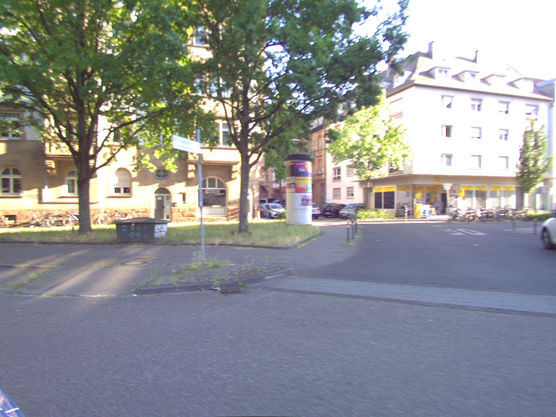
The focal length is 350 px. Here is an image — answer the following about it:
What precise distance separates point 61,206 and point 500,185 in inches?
1592

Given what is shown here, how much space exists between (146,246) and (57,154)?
15527mm

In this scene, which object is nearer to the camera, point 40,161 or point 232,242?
point 232,242

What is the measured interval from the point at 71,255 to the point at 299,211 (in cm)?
1171

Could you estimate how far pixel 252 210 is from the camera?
97.0ft

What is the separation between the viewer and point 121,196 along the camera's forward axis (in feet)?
81.1

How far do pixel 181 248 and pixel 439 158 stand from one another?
101ft

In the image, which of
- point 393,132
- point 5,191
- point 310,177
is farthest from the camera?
point 393,132

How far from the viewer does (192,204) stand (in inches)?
1038

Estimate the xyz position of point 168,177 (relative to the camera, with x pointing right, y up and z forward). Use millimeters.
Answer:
(-8297, 2243, 25739)

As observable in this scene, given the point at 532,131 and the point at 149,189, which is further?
the point at 532,131

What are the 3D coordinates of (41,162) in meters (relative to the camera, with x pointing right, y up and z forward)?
(-16.01, 3.05, 22.65)

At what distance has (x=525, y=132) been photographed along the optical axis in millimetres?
31832

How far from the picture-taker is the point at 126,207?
81.3 feet

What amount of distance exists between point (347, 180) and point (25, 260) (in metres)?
39.1

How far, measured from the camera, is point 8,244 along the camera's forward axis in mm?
13046

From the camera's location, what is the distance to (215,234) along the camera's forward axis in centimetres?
1390

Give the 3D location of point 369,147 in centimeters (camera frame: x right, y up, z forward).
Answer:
(826, 536, 3180)

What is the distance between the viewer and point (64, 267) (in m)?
8.09

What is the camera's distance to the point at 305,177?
62.6ft

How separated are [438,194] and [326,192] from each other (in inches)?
625

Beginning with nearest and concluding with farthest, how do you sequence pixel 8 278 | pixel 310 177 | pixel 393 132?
1. pixel 8 278
2. pixel 310 177
3. pixel 393 132
